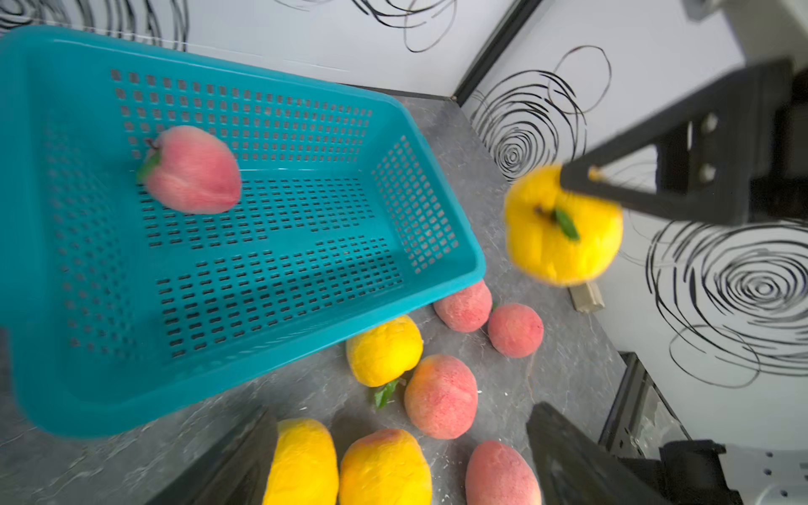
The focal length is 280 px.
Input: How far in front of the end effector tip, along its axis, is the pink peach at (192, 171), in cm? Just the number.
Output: 18.8
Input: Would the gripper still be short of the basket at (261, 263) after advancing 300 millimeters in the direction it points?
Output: No
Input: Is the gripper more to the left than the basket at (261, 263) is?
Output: No
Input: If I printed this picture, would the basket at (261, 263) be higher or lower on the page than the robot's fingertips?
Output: Higher
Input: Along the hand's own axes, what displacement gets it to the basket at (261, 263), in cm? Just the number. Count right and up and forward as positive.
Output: (-15.0, -5.6, 20.5)
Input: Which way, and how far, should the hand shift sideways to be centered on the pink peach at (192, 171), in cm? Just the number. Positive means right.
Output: -18.1
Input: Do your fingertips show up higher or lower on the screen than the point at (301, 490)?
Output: Higher
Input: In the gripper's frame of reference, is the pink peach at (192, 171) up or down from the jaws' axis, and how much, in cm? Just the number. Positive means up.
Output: 3.8
